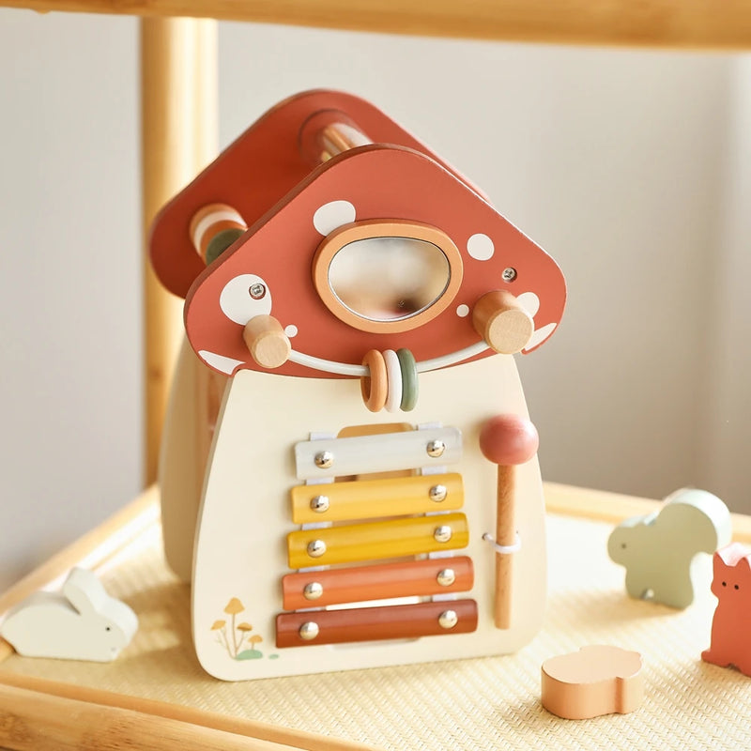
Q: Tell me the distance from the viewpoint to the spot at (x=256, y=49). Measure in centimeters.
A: About 120.8 centimeters from the camera.
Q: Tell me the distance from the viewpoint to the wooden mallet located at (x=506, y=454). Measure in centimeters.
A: About 83.0 centimeters from the camera.
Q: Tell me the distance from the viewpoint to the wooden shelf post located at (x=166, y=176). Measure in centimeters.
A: About 110.8 centimeters from the camera.
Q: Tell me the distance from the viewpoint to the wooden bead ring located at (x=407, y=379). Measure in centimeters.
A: About 79.9 centimeters from the camera.
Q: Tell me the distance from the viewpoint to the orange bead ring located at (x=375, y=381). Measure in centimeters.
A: About 79.4 centimeters from the camera.
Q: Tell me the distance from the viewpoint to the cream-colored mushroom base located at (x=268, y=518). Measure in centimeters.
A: About 84.2 centimeters from the camera.
